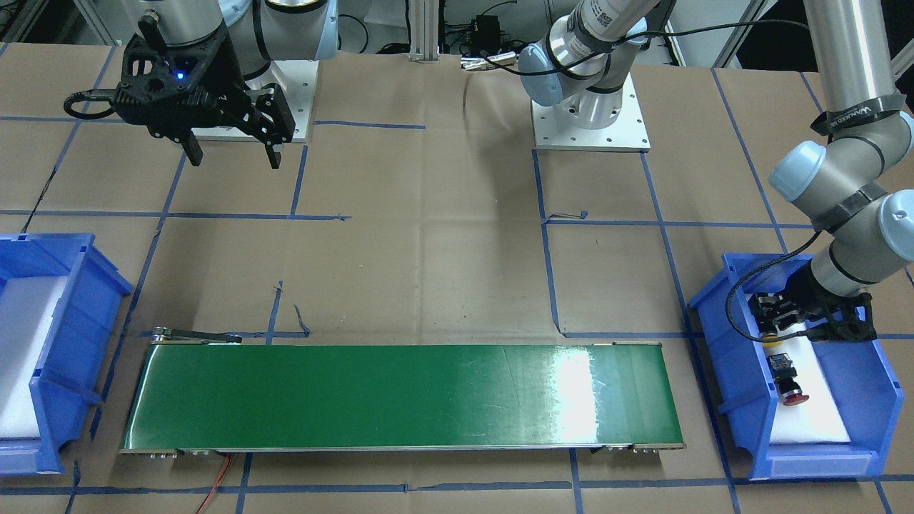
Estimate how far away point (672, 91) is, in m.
1.20
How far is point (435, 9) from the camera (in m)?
1.08
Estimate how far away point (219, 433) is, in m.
0.69
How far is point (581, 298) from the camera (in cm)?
90.5
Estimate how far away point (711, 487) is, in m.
0.75
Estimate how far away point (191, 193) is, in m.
0.98
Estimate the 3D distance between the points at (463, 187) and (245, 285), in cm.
45.7
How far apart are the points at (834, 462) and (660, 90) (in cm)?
84.8
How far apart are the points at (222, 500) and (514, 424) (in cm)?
43.3
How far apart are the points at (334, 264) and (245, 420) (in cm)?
31.1
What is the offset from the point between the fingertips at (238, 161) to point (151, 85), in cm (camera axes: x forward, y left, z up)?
-17.6, -0.5, 2.9
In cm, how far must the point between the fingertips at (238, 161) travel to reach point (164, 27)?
19.4
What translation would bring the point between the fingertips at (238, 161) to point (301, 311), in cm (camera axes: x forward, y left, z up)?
27.6, 1.2, -20.6
